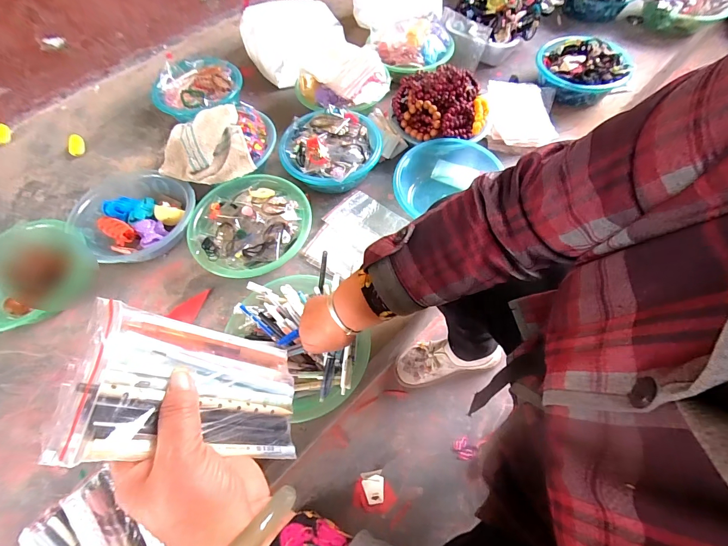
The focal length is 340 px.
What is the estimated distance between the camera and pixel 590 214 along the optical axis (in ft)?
0.810

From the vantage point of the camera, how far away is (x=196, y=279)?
2.257 feet

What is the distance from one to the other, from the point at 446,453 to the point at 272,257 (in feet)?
1.734

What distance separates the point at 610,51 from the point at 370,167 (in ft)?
2.273

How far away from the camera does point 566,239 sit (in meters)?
0.272

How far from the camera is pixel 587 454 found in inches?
7.98

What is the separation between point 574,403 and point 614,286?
8.2cm

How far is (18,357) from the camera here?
0.629 meters

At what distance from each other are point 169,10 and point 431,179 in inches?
41.44

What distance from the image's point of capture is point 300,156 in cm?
73.1

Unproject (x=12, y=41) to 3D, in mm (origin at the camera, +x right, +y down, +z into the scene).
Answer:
(-924, -609, 890)

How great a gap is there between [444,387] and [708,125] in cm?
65.7

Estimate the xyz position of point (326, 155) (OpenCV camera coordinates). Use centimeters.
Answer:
(-7.9, -24.8, 71.4)

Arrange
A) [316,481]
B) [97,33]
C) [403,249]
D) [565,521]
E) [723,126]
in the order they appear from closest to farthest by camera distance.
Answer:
[723,126] < [565,521] < [403,249] < [316,481] < [97,33]

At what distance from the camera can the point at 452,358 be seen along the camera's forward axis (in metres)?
0.704

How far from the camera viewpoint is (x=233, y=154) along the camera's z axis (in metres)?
0.702

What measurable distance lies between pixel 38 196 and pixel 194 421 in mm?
975

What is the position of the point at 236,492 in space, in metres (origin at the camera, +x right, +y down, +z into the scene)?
(-0.077, 0.134, 0.206)

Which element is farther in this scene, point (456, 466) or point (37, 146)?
point (37, 146)

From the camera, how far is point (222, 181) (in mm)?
718

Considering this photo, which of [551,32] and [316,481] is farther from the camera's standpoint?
[551,32]

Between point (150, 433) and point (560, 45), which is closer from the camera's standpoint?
point (150, 433)

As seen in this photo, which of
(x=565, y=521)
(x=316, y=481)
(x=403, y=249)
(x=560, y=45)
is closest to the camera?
(x=565, y=521)
